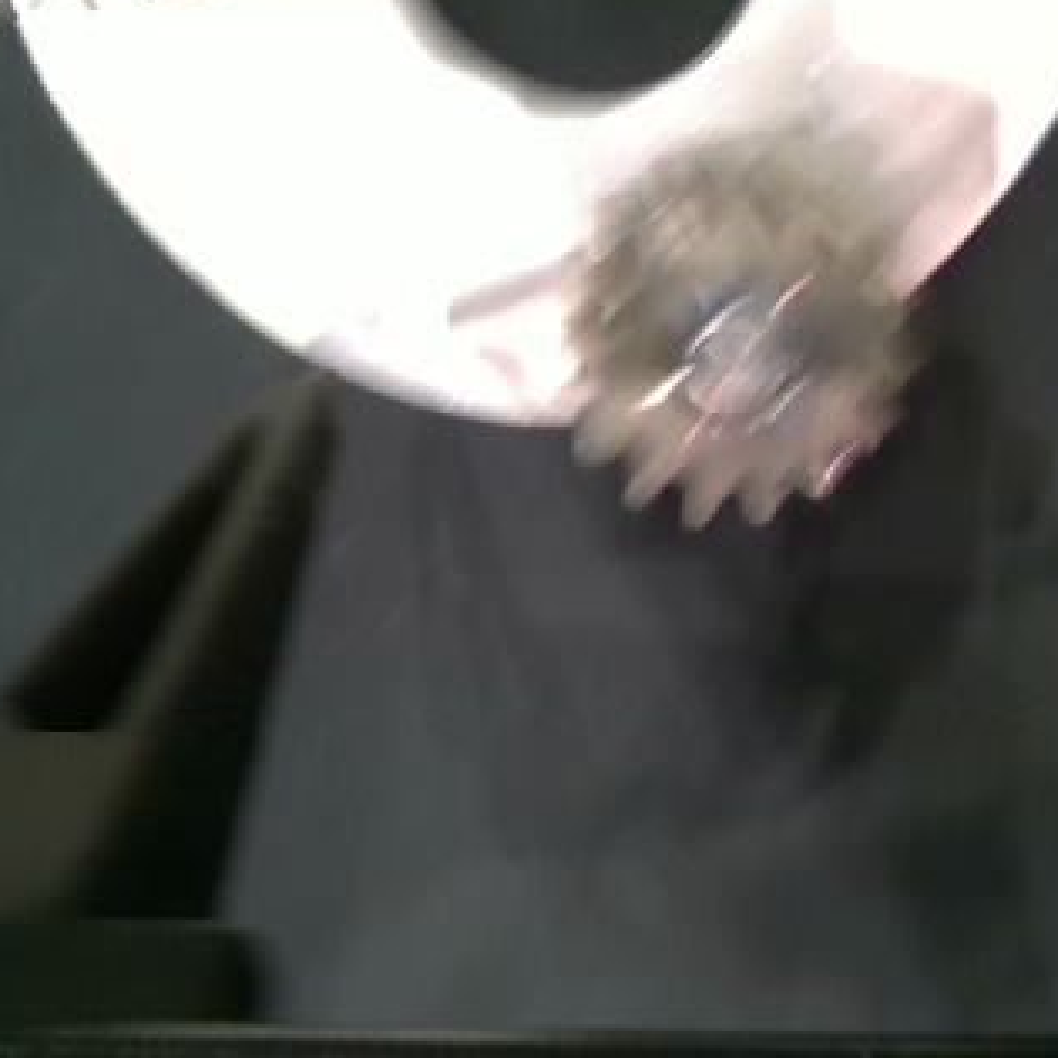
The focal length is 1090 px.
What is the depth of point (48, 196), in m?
0.149
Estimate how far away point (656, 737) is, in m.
0.194
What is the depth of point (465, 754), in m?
0.194
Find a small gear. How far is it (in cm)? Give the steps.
Location: (737, 320)
Edge pixels: (574, 339), (902, 322)
Size in the image = sqrt((902 - 574)^2 + (339 - 322)^2) = 328 px
Real size ≈ 3.5 cm
Distance from the camera = focal length * real size / size in the image = 1090 * 3.5 / 328 = 11.6 cm
